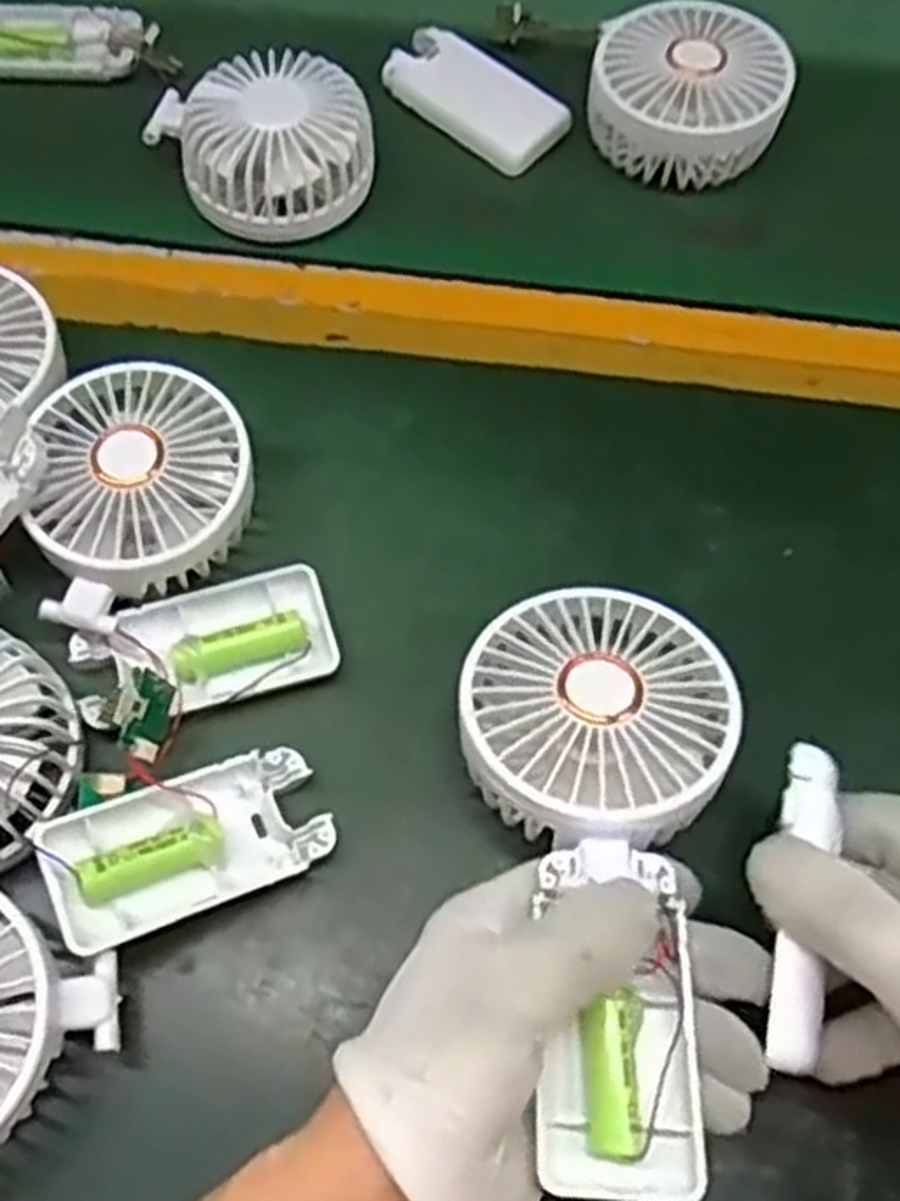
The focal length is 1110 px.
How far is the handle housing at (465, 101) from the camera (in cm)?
55.0
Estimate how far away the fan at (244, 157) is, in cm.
51.3
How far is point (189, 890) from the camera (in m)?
0.366
